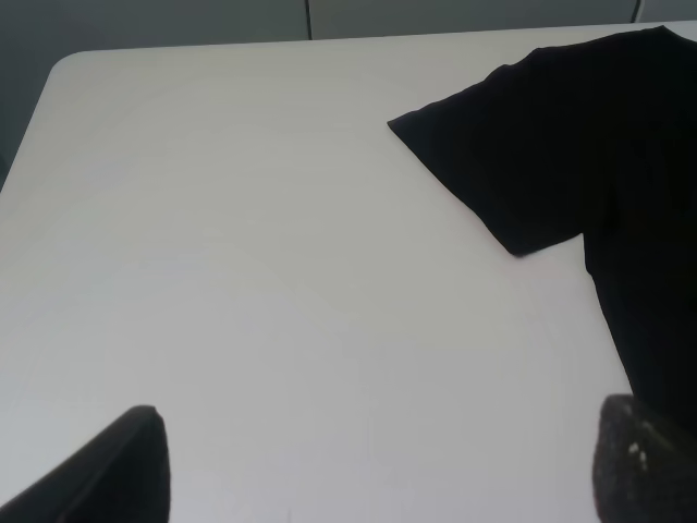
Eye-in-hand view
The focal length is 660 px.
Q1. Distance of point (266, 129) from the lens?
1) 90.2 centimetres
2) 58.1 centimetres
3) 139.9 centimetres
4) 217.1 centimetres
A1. 2

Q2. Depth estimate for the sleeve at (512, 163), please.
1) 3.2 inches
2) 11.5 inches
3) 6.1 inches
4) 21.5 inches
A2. 4

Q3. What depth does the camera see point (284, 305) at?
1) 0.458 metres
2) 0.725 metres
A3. 1

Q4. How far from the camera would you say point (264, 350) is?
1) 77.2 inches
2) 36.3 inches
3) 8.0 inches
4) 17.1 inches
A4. 4

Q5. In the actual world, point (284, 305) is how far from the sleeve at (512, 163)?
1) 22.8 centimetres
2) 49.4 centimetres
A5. 1

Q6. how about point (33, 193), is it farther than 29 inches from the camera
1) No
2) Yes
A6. 1

